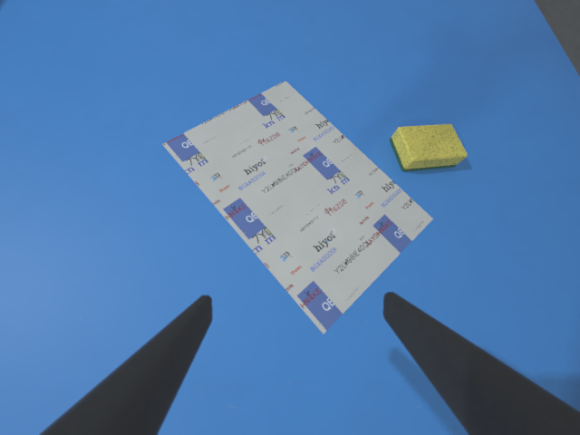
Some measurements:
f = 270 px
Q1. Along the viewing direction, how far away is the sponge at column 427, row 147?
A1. 37.2 centimeters

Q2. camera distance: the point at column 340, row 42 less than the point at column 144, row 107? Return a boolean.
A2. false

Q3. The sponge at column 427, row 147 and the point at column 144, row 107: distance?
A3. 38.4 centimeters

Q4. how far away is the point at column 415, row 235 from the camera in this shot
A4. 34.7 centimeters

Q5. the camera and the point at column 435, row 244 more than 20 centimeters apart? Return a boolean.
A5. true

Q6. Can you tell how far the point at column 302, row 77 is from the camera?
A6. 43.3 centimeters

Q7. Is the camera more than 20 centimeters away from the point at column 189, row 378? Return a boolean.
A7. true

